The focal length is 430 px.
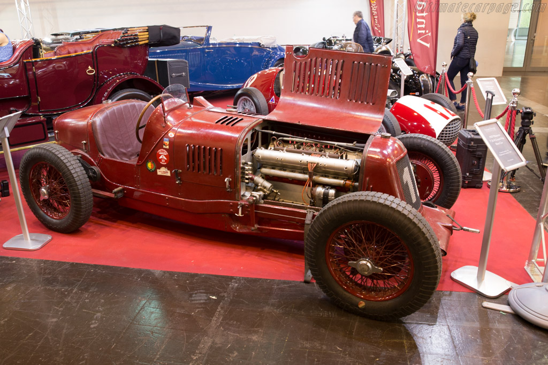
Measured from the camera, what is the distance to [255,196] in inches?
144

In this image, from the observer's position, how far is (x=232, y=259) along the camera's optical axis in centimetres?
381

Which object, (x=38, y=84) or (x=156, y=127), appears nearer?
(x=156, y=127)

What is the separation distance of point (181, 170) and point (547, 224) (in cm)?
375

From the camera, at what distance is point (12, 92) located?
19.8 ft

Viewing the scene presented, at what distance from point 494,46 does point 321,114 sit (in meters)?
13.8

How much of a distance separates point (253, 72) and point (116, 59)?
4.44 metres

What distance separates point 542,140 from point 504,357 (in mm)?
6032

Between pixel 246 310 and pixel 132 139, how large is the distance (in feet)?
8.55

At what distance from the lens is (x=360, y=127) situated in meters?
3.72

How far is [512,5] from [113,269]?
55.8ft

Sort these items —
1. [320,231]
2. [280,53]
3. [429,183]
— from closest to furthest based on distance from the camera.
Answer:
[320,231] < [429,183] < [280,53]

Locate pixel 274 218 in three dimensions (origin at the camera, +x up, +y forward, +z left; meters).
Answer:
(-0.31, 3.68, 0.00)

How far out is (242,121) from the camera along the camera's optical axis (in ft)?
12.7

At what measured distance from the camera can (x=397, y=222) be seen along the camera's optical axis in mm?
2754

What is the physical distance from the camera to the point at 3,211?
4828 mm

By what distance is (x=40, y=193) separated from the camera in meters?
4.29

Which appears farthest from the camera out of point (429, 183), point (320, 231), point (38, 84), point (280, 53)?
point (280, 53)

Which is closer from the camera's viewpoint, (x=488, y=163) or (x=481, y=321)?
(x=481, y=321)

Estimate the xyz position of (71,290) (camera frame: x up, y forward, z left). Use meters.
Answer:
(-0.85, 3.39, 1.59)

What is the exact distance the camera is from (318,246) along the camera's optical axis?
301 cm

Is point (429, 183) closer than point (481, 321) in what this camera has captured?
No

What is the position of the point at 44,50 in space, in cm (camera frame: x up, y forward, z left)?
(210, 689, 365)
